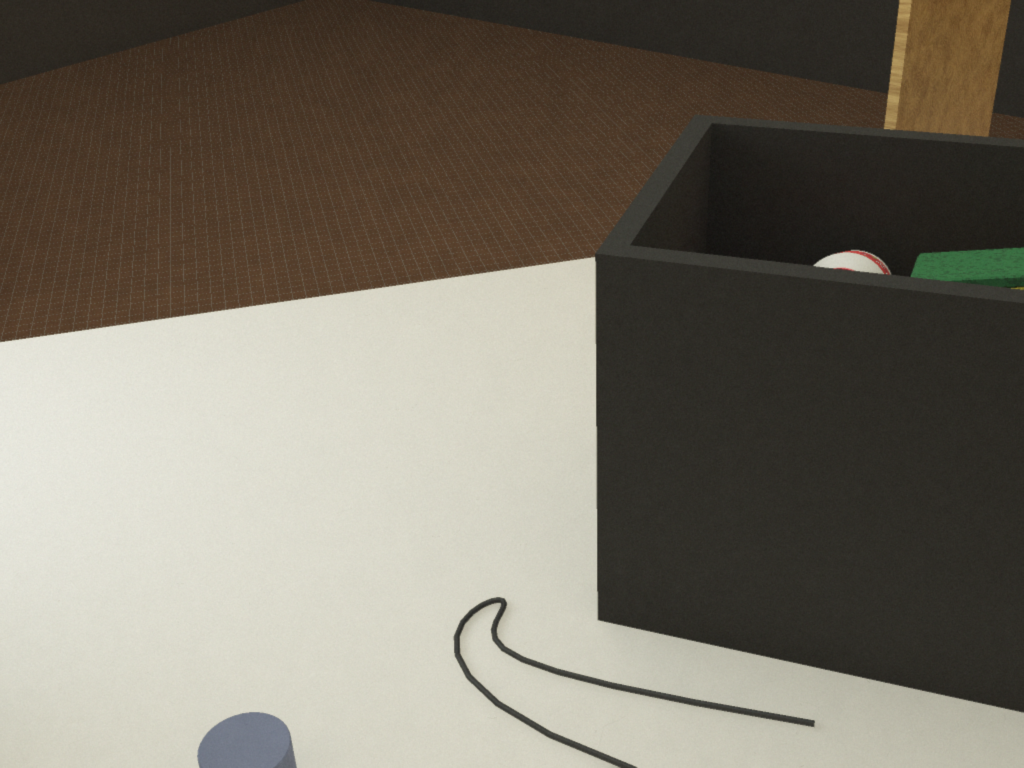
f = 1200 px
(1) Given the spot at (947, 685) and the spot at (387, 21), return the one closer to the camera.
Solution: spot at (947, 685)
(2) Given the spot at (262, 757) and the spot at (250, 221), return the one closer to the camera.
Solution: spot at (262, 757)
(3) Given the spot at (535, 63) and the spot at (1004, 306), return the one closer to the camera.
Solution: spot at (1004, 306)
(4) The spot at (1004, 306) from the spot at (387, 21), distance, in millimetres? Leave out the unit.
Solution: 4163
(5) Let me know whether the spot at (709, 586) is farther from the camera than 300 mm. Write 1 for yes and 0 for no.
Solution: 1
